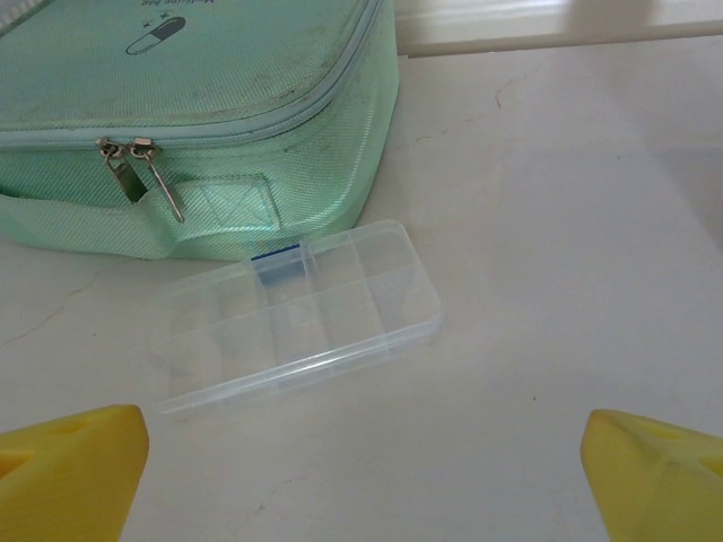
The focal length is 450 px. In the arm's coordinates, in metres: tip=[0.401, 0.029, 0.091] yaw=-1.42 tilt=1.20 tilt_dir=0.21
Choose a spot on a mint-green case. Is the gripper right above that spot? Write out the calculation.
Mint-green case: pixel (179, 129)
Going straight down, the gripper lands at: (396, 518)
Error right in the picture ~ -0.075 m
Error up in the picture ~ 0.122 m
Picture right, in the arm's axes = (cos(yaw), sin(yaw)) = (cos(-1.42), sin(-1.42)) = (0.150, -0.989)
Picture up, in the arm's axes = (-sin(yaw), cos(yaw)) = (0.989, 0.150)
Move = error right * picture right + error up * picture up = -0.075 * (0.150, -0.989) + 0.122 * (0.989, 0.150) = (0.109, 0.092) m
Goal = tip + move = (0.401, 0.029) + (0.109, 0.092) = (0.510, 0.121) m
Distance to move = sqrt(0.109**2 + 0.092**2) = 0.143 m
Lined up (within 0.02 m)? 0.143 >= 0.02, so no
